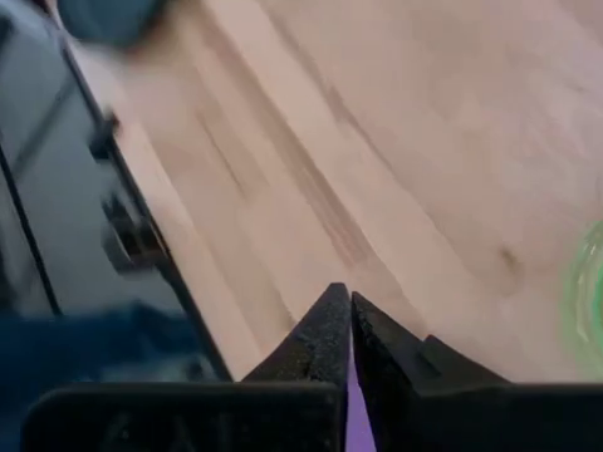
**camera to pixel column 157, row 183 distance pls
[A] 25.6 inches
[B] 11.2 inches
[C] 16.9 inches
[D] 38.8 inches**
C

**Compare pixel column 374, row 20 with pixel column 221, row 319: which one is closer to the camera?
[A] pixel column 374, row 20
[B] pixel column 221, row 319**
A

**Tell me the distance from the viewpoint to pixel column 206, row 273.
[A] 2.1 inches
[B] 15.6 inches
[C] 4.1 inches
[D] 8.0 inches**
B

